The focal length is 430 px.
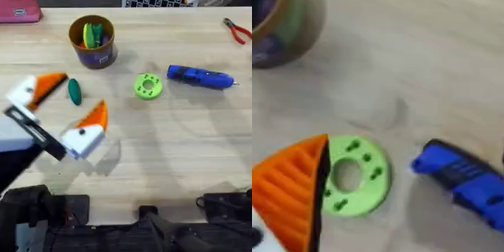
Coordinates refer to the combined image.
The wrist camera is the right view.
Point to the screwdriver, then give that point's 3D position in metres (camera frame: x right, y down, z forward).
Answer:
[466,183], at (0.089, 0.058, 0.426)

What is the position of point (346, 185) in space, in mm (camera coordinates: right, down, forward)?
(-35, 66, 480)

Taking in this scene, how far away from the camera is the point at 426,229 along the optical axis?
0.462m

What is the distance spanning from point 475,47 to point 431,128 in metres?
0.107

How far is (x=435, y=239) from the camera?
1.504ft

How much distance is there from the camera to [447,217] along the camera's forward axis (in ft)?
1.511

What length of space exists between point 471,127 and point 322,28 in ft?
0.695

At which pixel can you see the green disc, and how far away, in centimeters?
[349, 175], 48.1 centimeters

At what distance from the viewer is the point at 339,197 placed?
0.460 metres

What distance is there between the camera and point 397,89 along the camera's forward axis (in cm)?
49.2

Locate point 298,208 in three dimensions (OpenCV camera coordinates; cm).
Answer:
(-2.9, 3.0, 16.0)

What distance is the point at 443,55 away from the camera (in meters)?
0.491

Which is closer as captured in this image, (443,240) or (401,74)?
(443,240)

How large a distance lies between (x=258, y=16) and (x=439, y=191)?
0.268 metres

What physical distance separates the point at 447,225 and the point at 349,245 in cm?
10.8

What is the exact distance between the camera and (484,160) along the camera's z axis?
1.523 ft

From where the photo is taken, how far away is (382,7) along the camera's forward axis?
512mm

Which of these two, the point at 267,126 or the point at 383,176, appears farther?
the point at 267,126
